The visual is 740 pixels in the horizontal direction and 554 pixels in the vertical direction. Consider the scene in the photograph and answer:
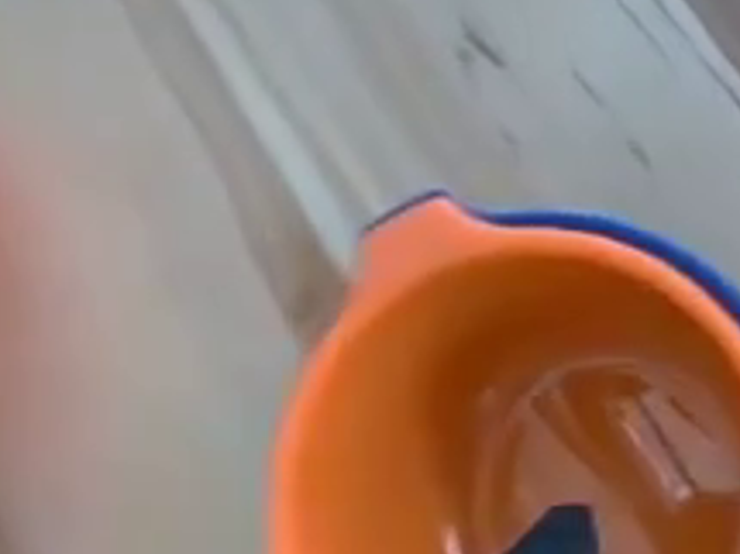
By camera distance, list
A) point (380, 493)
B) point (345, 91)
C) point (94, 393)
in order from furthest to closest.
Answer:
point (94, 393) → point (345, 91) → point (380, 493)

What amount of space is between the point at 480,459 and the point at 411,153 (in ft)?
0.22

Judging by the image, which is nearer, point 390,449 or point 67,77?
point 390,449

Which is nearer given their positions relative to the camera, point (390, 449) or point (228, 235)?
point (390, 449)

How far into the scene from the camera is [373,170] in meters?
0.24

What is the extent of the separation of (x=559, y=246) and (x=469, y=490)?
6.5 centimetres

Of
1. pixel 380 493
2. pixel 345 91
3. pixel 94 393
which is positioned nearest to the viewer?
pixel 380 493

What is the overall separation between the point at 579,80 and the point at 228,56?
83 millimetres

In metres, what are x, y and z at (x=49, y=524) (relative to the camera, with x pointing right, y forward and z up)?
(-0.071, 0.266, -0.057)

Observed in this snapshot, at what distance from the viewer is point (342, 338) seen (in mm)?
169

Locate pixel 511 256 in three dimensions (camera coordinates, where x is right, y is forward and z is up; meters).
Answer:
(0.021, 0.162, 0.003)

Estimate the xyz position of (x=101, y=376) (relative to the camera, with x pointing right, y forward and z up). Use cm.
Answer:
(-5.9, 26.5, -2.3)

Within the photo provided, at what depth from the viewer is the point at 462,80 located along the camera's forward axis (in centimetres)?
23.1

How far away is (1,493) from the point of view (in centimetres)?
27.4

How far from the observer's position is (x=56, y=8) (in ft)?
0.94

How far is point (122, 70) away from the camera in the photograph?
27.4 centimetres

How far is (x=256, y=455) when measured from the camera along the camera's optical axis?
24.2cm

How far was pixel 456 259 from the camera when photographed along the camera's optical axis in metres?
0.16

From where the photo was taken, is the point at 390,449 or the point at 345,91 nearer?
the point at 390,449

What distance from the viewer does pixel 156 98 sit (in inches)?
10.54

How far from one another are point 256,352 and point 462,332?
7.4cm

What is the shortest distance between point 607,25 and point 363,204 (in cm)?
6.2

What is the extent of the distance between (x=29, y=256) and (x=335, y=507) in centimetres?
13.2
